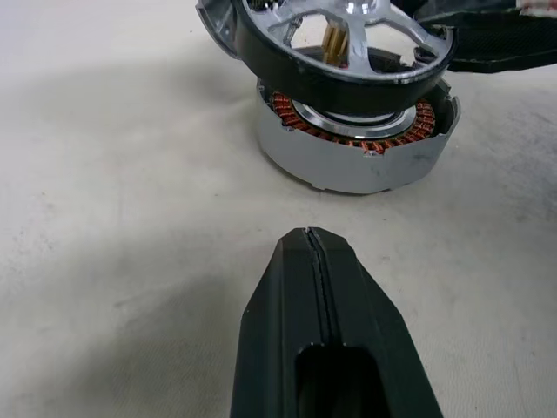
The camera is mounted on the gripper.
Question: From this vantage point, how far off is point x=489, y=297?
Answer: 12.2 centimeters

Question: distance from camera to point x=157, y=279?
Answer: 11.9 centimeters

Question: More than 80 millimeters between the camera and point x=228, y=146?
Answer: Yes

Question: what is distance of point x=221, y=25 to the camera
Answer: 13.4 centimeters

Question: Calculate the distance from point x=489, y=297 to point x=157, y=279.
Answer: 11.9 centimeters

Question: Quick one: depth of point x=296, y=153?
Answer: 14.2 centimeters

